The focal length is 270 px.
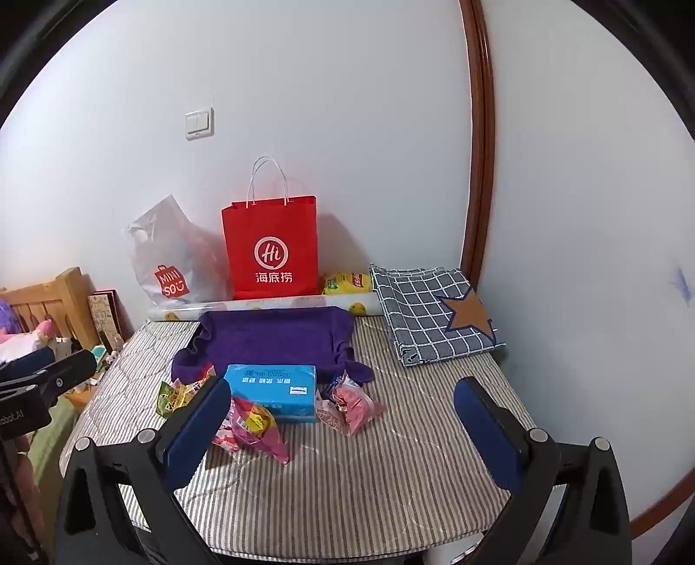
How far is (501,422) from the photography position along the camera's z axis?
0.242 ft

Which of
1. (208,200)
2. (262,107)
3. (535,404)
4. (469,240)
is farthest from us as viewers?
(469,240)

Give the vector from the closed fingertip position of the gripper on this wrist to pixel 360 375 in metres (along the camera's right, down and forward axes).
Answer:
(0.031, 0.099, 0.353)

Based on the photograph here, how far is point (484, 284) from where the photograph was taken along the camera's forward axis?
741 millimetres

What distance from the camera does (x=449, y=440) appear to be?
0.36 meters

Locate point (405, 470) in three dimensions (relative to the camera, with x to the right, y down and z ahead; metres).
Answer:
(0.090, 0.240, 0.322)

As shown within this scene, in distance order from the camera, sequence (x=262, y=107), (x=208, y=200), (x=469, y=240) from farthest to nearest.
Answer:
(x=469, y=240) > (x=208, y=200) > (x=262, y=107)

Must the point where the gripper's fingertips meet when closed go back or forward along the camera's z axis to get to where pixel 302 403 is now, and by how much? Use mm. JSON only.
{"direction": "forward", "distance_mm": 241}

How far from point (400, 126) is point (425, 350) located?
58.5 cm

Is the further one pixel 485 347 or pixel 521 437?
pixel 485 347

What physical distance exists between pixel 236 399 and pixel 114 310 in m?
0.85

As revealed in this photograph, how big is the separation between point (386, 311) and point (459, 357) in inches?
7.49

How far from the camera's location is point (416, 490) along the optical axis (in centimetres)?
29.1

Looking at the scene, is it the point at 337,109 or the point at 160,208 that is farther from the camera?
the point at 337,109

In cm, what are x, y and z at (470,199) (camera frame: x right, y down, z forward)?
(38.7, -31.4, 70.7)

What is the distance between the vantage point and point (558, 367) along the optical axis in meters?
0.42

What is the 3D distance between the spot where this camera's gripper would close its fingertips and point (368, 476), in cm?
28.0

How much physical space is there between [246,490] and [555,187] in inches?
30.67

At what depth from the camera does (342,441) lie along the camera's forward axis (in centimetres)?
36.9

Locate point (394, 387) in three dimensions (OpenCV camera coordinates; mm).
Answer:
(94, 157, 468)

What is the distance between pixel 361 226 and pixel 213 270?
42.8cm

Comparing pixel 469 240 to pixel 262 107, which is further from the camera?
pixel 469 240

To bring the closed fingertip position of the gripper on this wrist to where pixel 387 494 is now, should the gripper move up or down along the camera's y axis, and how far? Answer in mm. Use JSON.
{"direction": "down", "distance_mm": 223}

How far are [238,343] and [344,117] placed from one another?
2.062 ft

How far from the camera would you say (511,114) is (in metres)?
0.46

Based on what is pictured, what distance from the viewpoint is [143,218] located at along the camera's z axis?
1.526 ft

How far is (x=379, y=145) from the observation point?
0.63 meters
